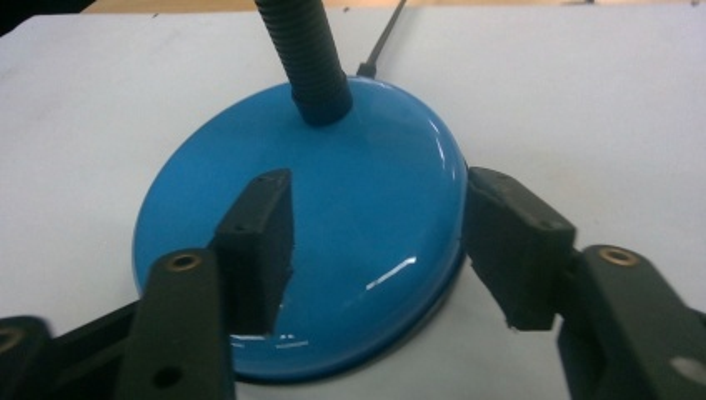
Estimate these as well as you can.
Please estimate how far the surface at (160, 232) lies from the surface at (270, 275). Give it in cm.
About 8.4 centimetres.

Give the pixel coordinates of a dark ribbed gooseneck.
(307, 54)

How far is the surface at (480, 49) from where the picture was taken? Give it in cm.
About 20.4 centimetres.

